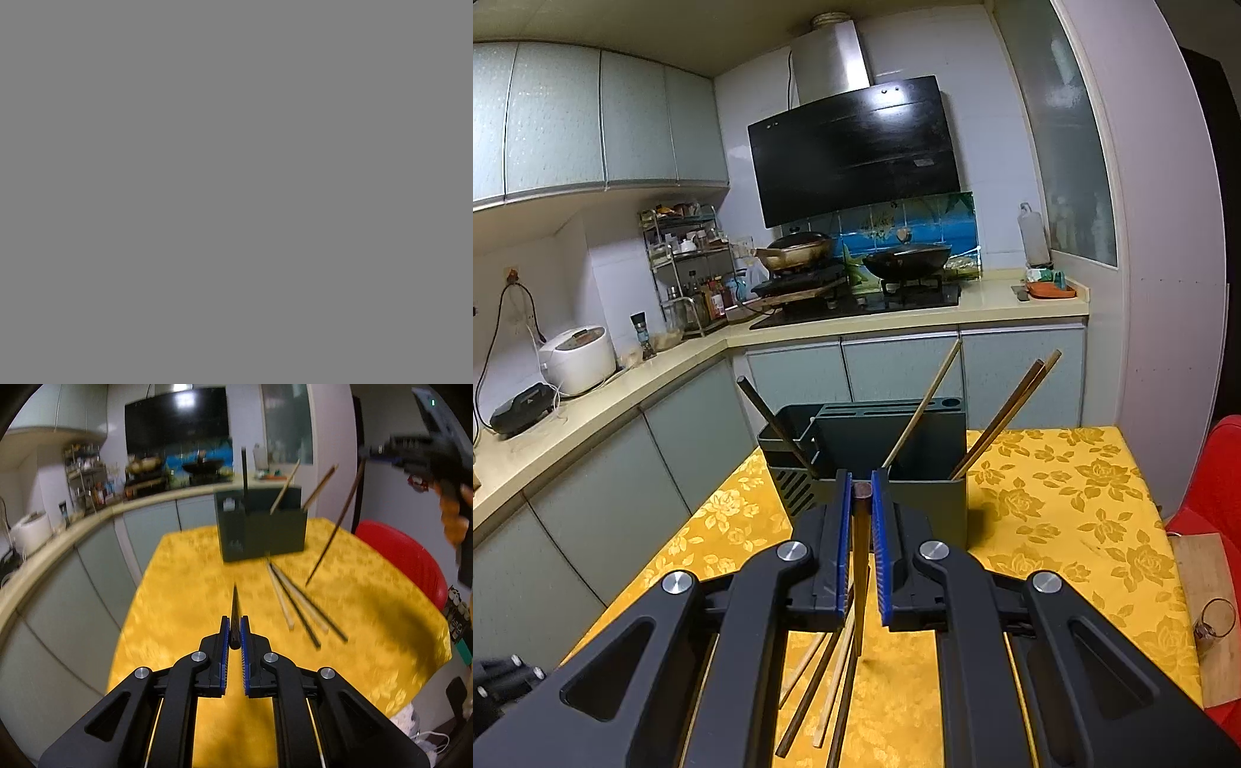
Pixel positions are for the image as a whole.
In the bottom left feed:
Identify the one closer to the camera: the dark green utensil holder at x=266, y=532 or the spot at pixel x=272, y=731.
The spot at pixel x=272, y=731.
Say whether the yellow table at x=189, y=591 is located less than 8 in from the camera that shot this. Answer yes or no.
No.
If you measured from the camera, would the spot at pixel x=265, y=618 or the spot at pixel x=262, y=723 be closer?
The spot at pixel x=262, y=723.
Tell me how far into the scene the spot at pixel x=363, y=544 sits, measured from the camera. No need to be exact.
19 in.
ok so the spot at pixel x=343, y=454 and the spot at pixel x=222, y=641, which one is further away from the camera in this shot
The spot at pixel x=343, y=454.
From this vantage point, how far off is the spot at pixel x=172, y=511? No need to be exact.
40 in.
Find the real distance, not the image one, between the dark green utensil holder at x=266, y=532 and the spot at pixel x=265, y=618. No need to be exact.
8 in.
